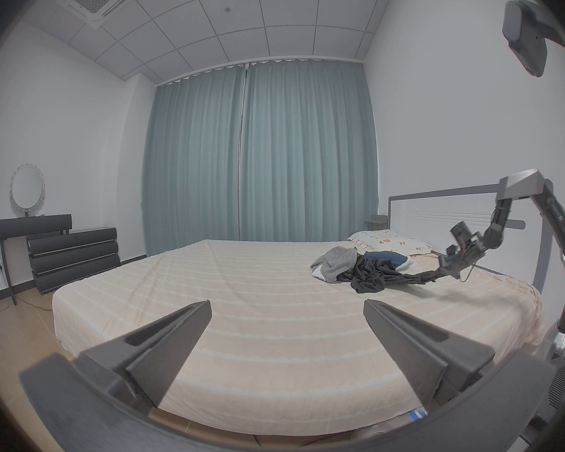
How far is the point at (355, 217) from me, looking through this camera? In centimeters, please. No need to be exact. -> 192 centimeters.
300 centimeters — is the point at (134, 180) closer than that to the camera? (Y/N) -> Y.
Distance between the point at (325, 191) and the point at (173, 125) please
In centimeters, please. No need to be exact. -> 237 centimeters.
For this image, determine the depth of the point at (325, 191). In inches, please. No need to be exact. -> 74 inches.
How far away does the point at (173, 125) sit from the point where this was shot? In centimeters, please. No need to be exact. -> 194 centimeters.
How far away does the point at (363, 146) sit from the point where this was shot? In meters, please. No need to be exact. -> 1.80 meters.
